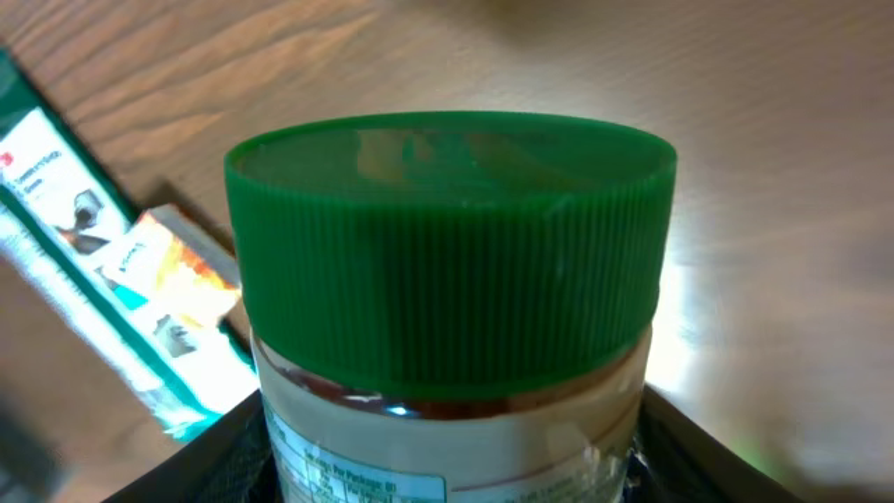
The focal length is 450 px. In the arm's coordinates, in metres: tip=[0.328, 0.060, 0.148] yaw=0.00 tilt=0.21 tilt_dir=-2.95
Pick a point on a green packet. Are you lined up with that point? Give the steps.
Green packet: at (66, 211)
Spot straight below the gripper: (507, 182)
Offset right in the picture: about -0.287 m
Offset up in the picture: about -0.040 m
Picture right, in the arm's axes = (cos(yaw), sin(yaw)) = (cos(0.00), sin(0.00)) = (1.000, 0.000)
Picture up, in the arm's axes = (-sin(yaw), cos(yaw)) = (0.000, 1.000)
Move = offset right * picture right + offset up * picture up = -0.287 * (1.000, 0.000) + (-0.040) * (0.000, 1.000) = (-0.287, -0.040) m
Target = tip + move = (0.328, 0.060) + (-0.287, -0.040) = (0.041, 0.020) m
Distance to move = sqrt((-0.287)^2 + (-0.040)^2) = 0.290 m
Lined up (within 0.02 m)? 0.290 >= 0.02, so no
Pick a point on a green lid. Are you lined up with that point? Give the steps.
Green lid: at (451, 232)
Spot straight below the gripper: (507, 182)
Offset right in the picture: about 0.006 m, after correcting for the viewing angle (in raw pixels, the point is left of the landing spot)
Offset up in the picture: about 0.053 m, after correcting for the viewing angle (in raw pixels, the point is below the landing spot)
Picture right, in the arm's axes = (cos(yaw), sin(yaw)) = (cos(0.00), sin(0.00)) = (1.000, 0.000)
Picture up, in the arm's axes = (-sin(yaw), cos(yaw)) = (0.000, 1.000)
Move = offset right * picture right + offset up * picture up = 0.006 * (1.000, 0.000) + 0.053 * (0.000, 1.000) = (0.006, 0.053) m
Target = tip + move = (0.328, 0.060) + (0.006, 0.053) = (0.334, 0.113) m
Distance to move = sqrt(0.006^2 + 0.053^2) = 0.053 m
Lined up (within 0.02 m)? 0.053 >= 0.02, so no
